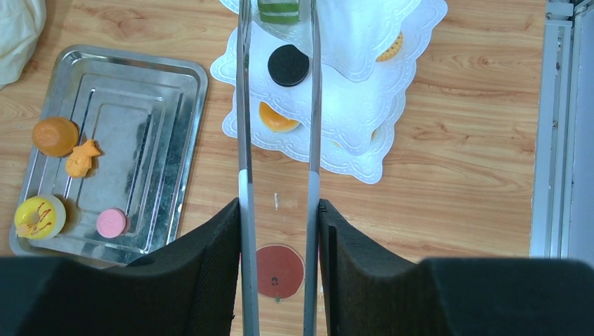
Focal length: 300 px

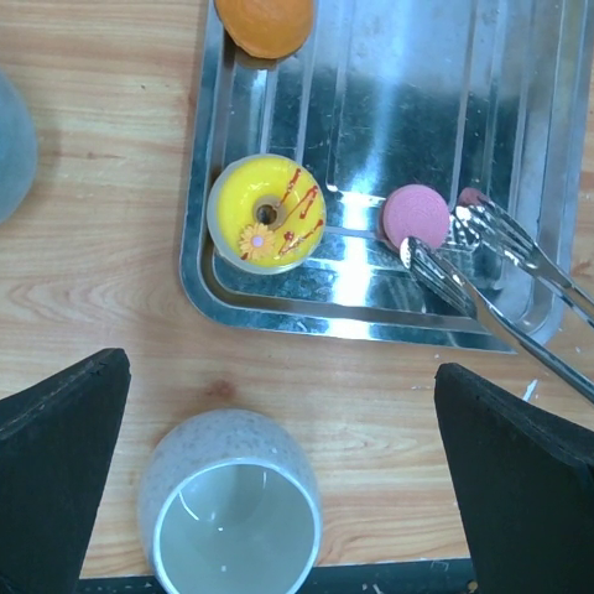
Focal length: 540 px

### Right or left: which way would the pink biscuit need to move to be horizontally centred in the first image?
right

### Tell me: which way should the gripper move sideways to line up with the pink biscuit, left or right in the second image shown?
right

